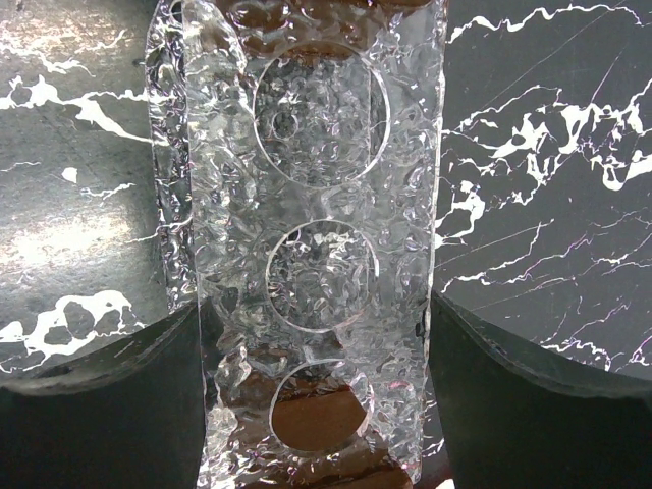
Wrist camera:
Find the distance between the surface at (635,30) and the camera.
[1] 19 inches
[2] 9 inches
[2] 9 inches

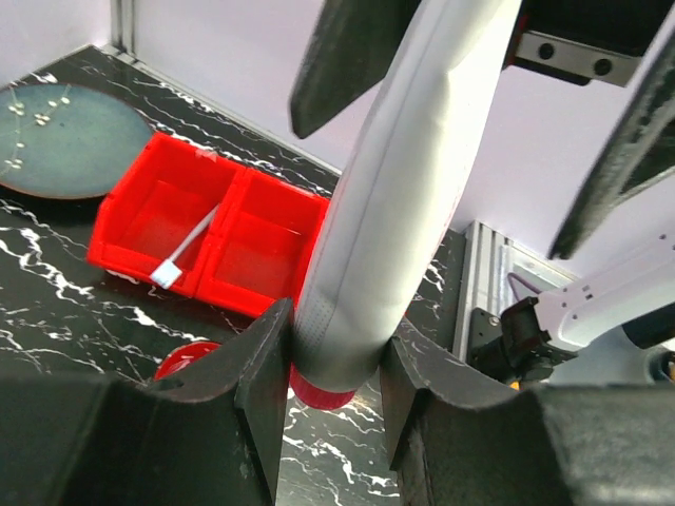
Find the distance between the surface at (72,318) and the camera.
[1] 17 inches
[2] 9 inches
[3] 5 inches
[1] 17 inches

